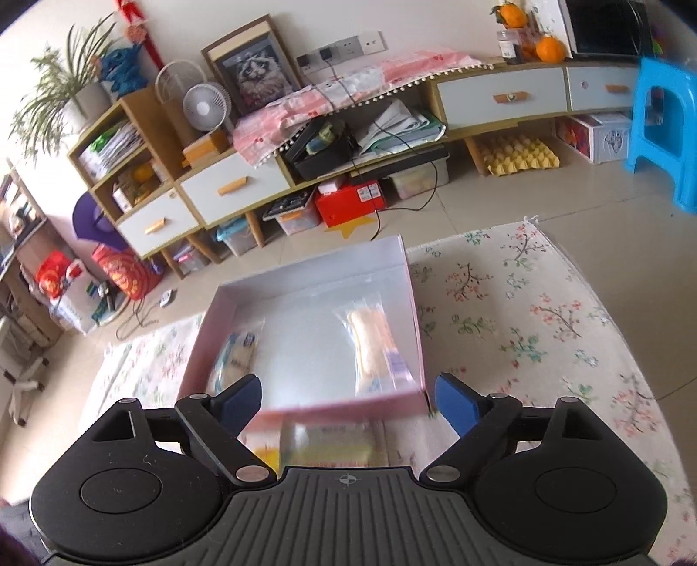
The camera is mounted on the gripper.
the point at (228, 410) depth estimate (inches): 3.9
less depth (the point at (90, 209) vs the point at (431, 63)): point at (431, 63)
direct distance the point at (191, 311)–the point at (90, 209) (inches): 28.0
est. distance the point at (431, 63) to the point at (228, 410) (inches): 41.3
